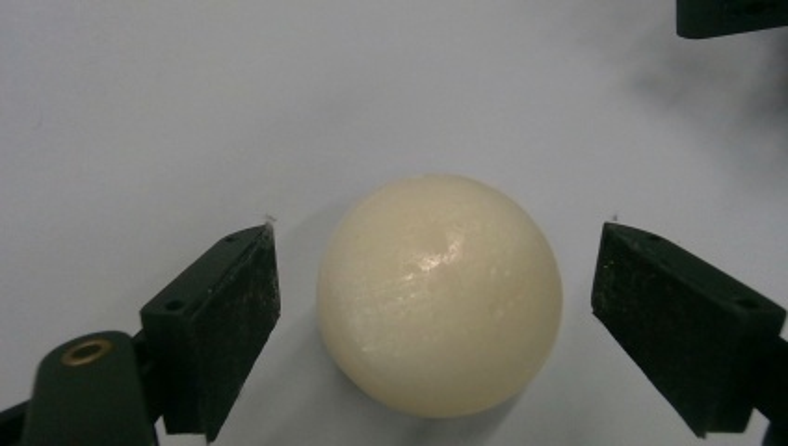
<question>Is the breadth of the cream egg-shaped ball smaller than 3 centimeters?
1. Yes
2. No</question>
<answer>2. No</answer>
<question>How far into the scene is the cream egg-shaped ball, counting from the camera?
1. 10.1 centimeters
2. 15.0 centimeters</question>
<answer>1. 10.1 centimeters</answer>
